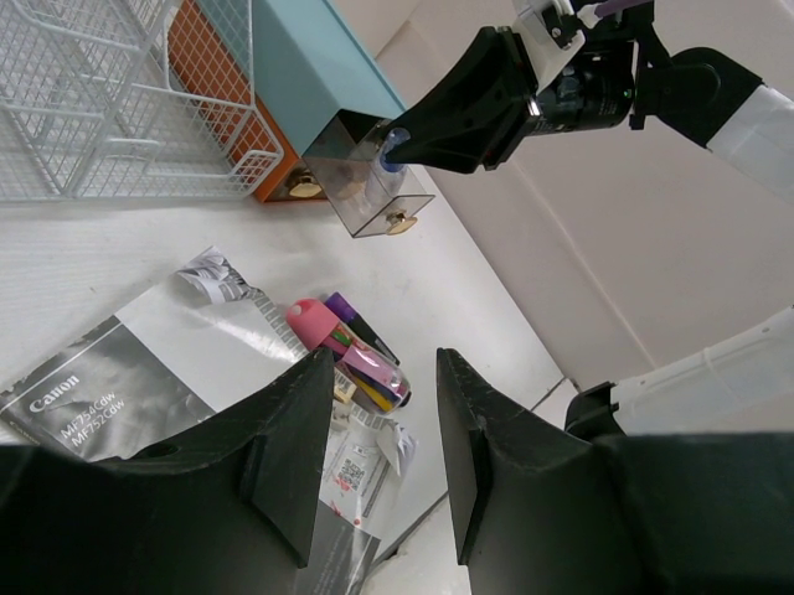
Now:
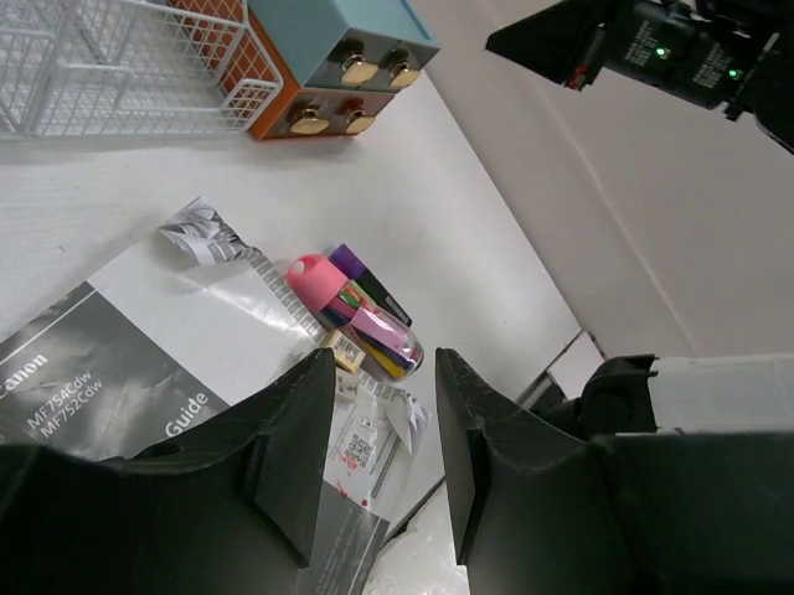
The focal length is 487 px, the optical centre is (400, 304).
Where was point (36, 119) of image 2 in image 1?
[77, 184]
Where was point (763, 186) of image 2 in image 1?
[715, 238]
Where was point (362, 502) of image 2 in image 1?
[355, 521]
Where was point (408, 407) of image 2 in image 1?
[396, 434]
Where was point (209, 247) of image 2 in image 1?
[220, 287]
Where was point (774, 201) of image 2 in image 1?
[726, 251]
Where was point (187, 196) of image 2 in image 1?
[200, 247]
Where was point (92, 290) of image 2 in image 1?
[118, 323]
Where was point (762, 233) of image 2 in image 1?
[719, 280]
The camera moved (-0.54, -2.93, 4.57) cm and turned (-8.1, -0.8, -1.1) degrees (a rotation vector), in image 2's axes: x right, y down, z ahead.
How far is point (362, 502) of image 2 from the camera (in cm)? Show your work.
In image 1: (355, 521)
Lens distortion: small
Without the rotation = (355, 521) rotated by (8.1, 0.8, 1.1) degrees = (361, 442)
Shift in y = 442 − 502 = -60 px
Pixels from centre = 442 − 304 = 138 px
Depth = (focal length × move down − pixels from centre × move ahead) ÷ shift = (487 × (-2.93) − 138 × 4.57) ÷ (-60) = (-1426.91 − 630.66) ÷ (-60) = -2057.57 ÷ (-60) = 34.3 cm
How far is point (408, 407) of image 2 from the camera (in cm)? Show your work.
In image 1: (396, 434)
Lens distortion: small
Without the rotation = (396, 434) rotated by (8.1, 0.8, 1.1) degrees = (401, 362)
Shift in y = 362 − 407 = -45 px
Pixels from centre = 362 − 304 = 58 px
Depth = (focal length × move down − pixels from centre × move ahead) ÷ shift = (487 × (-2.93) − 58 × 4.57) ÷ (-45) = (-1426.91 − 265.06) ÷ (-45) = -1691.97 ÷ (-45) = 37.6 cm
